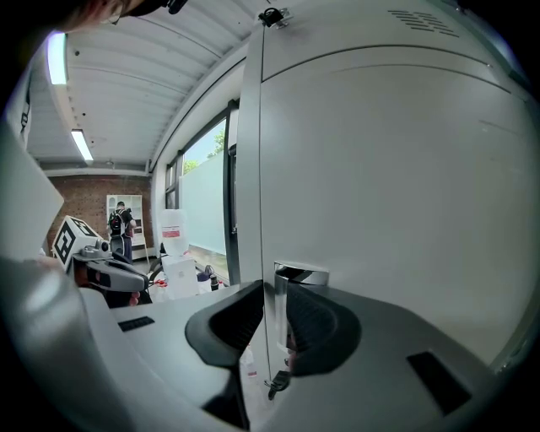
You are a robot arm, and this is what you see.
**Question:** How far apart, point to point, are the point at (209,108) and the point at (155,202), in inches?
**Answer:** Roughly 112.6 inches.

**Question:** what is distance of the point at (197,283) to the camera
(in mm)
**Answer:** Somewhere near 1147 millimeters.

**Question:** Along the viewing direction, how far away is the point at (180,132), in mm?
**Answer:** It's roughly 1626 millimeters from the lens.

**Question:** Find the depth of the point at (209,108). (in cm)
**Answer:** Roughly 125.2 centimeters.

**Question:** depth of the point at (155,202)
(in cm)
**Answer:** Around 267.6 centimeters.

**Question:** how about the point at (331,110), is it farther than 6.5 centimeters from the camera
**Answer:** yes

